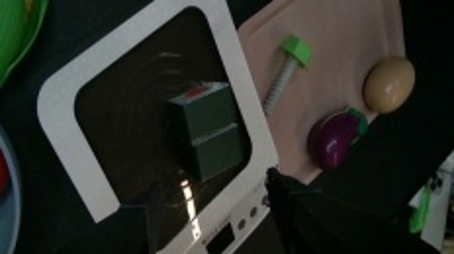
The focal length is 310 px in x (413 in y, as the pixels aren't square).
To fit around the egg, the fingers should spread 5.3 centimetres.
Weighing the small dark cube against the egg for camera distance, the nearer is the small dark cube.
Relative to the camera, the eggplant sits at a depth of 30.5 centimetres.
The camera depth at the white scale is 23.0 centimetres.
